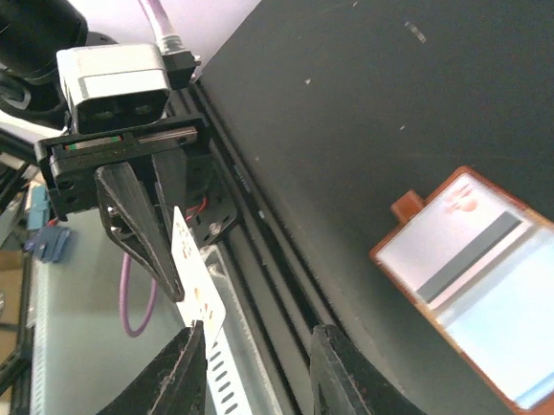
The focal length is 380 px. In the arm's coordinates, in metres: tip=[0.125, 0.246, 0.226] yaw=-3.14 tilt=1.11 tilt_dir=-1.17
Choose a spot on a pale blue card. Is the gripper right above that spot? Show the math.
Pale blue card: at (520, 341)
Going straight down, the gripper lands at: (463, 393)
Offset right in the picture ≈ 0.041 m
Offset up in the picture ≈ 0.026 m
Picture right, in the arm's axes = (cos(yaw), sin(yaw)) = (cos(-3.14), sin(-3.14)) = (-1.000, -0.002)
Picture up, in the arm's axes = (-sin(yaw), cos(yaw)) = (0.002, -1.000)
Move = offset right · picture right + offset up · picture up = 0.041 · (-1.000, -0.002) + 0.026 · (0.002, -1.000) = (-0.041, -0.026) m
Goal = tip + move = (0.125, 0.246) + (-0.041, -0.026) = (0.084, 0.220) m
Distance to move = √((-0.041)² + (-0.026)²) = 0.049 m
Lined up (within 0.02 m)? 0.049 ≥ 0.02, so no
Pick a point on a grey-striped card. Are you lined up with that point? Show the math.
Grey-striped card: at (467, 260)
Going straight down, the gripper lands at: (463, 393)
Offset right in the picture ≈ 0.026 m
Offset up in the picture ≈ 0.084 m
Picture right, in the arm's axes = (cos(yaw), sin(yaw)) = (cos(-3.14), sin(-3.14)) = (-1.000, -0.002)
Picture up, in the arm's axes = (-sin(yaw), cos(yaw)) = (0.002, -1.000)
Move = offset right · picture right + offset up · picture up = 0.026 · (-1.000, -0.002) + 0.084 · (0.002, -1.000) = (-0.026, -0.084) m
Goal = tip + move = (0.125, 0.246) + (-0.026, -0.084) = (0.099, 0.162) m
Distance to move = √((-0.026)² + (-0.084)²) = 0.088 m
Lined up (within 0.02 m)? 0.088 ≥ 0.02, so no
